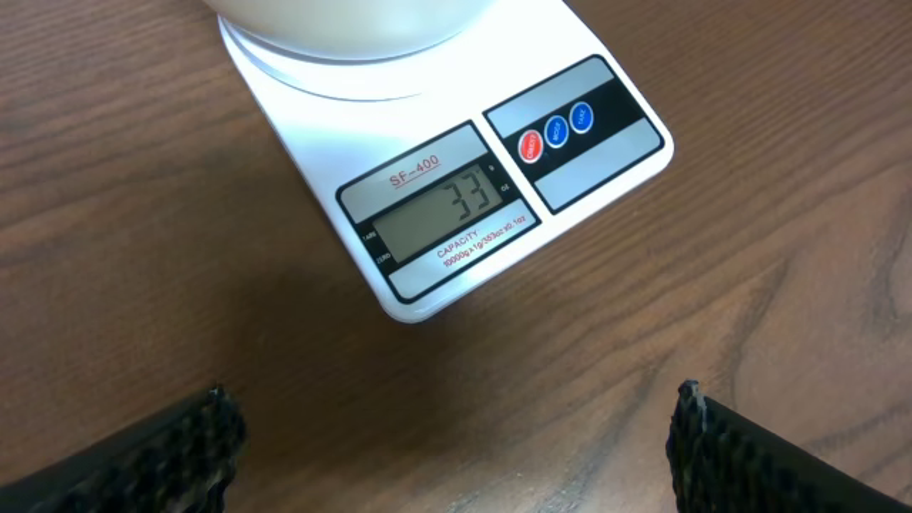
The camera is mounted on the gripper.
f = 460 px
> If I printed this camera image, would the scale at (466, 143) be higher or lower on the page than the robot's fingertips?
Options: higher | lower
higher
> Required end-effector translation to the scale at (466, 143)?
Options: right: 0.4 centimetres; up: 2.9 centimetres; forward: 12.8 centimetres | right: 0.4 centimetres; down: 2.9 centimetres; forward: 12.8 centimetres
right: 0.4 centimetres; up: 2.9 centimetres; forward: 12.8 centimetres
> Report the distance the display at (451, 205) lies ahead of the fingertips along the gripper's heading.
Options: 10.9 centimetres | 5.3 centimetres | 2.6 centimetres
10.9 centimetres
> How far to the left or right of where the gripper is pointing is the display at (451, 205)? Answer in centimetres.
Left: 0.3 centimetres
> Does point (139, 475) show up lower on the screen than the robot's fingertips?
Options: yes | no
yes
